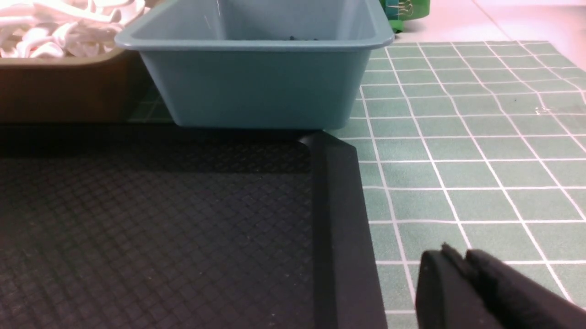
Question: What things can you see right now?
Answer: I can see a blue-grey bin, a brown container with pale crumpled material in it, a black tray or mat, a surface marked with a grid, part of something green, and a blurry dark shape at the edge.

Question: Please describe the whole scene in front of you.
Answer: A greenish-grey work surface with a white grid of lines stretches across the view, with a black textured tray or mat on the left. Behind that sit a blue-grey bin and a brown container holding pale crumpled material, and something green is partly visible at the top. A blurry dark shape, probably part of the gripper, shows in the lower right corner.

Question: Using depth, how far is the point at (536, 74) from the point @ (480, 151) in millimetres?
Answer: approx. 209mm

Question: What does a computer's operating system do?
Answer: It manages the computer's hardware and lets other programs run on it.

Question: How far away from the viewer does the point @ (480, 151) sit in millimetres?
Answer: approx. 403mm

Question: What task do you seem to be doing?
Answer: Possibly moving or sorting items between containers, though it's unclear.

